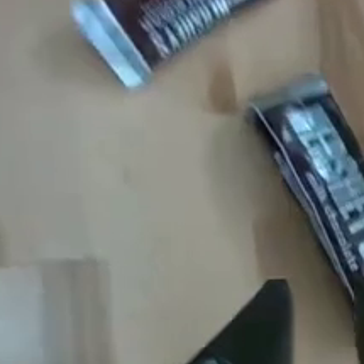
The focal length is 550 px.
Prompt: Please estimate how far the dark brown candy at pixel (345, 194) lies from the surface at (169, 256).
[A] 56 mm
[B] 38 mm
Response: [A] 56 mm

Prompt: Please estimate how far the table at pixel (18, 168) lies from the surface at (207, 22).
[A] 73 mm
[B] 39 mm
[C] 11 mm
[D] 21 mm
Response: [A] 73 mm

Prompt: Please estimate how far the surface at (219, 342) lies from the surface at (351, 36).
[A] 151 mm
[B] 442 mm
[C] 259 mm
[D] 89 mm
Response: [A] 151 mm

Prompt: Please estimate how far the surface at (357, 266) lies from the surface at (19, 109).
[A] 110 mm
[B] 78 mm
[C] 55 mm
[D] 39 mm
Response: [A] 110 mm

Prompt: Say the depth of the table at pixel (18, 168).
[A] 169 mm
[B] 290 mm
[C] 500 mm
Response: [A] 169 mm

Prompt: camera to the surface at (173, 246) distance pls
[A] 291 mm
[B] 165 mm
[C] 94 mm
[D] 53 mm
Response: [B] 165 mm

